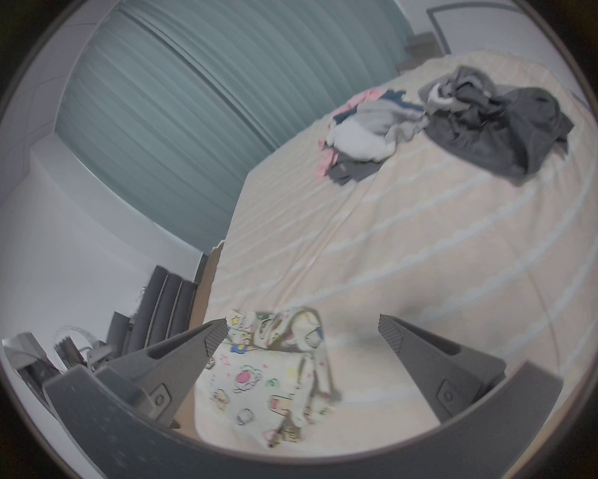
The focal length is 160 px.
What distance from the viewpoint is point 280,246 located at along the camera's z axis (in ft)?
1.32

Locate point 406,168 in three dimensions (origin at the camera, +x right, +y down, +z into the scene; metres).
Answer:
(0.226, -0.149, 0.284)

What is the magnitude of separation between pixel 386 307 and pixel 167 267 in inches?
82.15

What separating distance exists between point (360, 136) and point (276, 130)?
3.690 ft

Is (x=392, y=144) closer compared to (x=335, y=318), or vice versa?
(x=335, y=318)

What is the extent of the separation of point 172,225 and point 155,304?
3.033 feet

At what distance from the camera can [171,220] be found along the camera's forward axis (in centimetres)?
158.3

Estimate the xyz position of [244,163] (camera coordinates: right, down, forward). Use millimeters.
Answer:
(-497, -696, 1352)

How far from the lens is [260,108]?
1.03 metres

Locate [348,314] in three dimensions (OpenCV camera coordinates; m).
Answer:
(0.071, 0.107, 0.213)

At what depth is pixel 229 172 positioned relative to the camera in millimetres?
1389

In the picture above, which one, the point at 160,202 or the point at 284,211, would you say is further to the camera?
the point at 160,202

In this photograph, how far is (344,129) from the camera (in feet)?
1.12

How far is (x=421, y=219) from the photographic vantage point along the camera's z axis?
0.21 m

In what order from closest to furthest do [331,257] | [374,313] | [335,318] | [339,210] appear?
[374,313] < [335,318] < [331,257] < [339,210]

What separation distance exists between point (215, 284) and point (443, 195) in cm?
67.2

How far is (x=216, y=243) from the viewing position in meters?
1.99

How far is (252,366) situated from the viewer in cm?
19.6

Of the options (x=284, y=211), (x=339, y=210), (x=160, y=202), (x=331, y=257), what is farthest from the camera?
(x=160, y=202)

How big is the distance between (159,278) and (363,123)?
6.776 feet

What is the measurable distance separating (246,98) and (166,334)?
217.4 centimetres

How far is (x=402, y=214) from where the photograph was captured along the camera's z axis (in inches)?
9.46

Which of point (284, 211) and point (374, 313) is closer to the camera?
point (374, 313)
